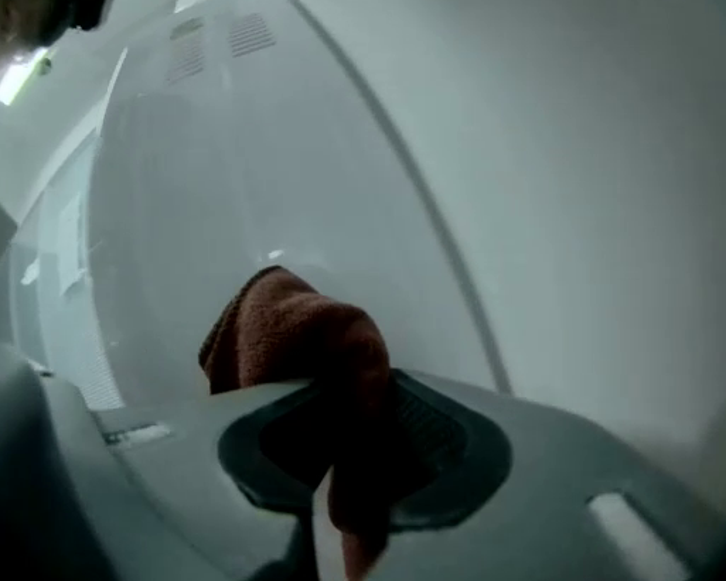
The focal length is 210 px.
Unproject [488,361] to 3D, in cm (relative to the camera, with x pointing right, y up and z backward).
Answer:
(12.8, -7.6, -20.1)

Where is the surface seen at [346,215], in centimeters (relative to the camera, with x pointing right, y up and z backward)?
(-1.6, 6.7, -18.4)

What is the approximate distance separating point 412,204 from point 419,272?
0.065 metres

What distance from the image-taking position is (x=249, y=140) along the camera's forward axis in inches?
6.68

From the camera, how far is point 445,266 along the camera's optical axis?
195mm

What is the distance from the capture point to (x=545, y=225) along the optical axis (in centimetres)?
18.1

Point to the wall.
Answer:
[593,154]

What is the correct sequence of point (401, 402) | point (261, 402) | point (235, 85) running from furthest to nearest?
point (235, 85)
point (401, 402)
point (261, 402)

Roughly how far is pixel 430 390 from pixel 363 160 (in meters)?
0.196

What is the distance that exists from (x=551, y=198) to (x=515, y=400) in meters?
0.239

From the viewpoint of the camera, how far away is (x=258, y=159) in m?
0.172

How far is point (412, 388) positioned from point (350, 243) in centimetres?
13.1

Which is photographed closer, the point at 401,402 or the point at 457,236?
the point at 401,402

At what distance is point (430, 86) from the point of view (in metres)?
0.168

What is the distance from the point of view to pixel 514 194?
178mm

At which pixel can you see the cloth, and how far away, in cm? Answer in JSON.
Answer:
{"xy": [297, 330], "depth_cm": 9.2}

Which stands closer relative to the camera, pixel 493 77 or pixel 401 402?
pixel 401 402

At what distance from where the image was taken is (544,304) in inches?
7.32

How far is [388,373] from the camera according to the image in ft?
0.331
